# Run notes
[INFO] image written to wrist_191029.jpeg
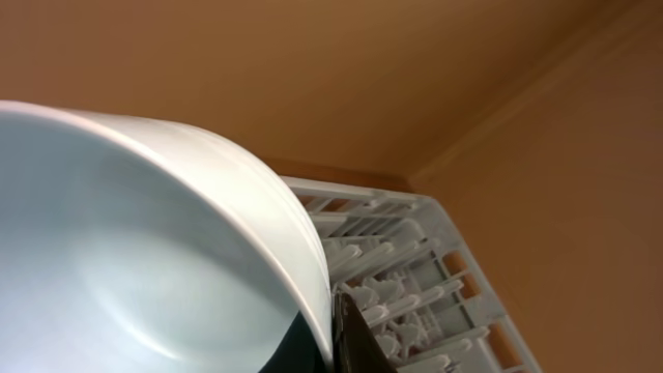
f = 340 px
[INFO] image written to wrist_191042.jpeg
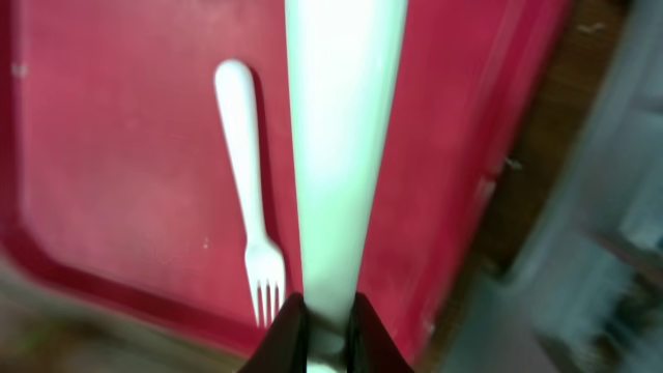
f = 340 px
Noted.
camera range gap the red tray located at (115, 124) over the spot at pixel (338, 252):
13.4cm.
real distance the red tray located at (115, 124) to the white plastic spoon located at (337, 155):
19.6cm.
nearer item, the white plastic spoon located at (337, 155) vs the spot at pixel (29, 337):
The white plastic spoon located at (337, 155).
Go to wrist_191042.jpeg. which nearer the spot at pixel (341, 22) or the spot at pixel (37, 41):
The spot at pixel (341, 22).
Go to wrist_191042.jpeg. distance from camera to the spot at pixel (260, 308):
23.1cm.
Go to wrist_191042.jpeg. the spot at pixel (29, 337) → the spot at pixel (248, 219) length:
22.6cm.
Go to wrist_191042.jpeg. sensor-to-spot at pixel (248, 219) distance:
20.9cm.
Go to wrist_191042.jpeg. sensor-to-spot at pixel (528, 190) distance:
18.7cm.
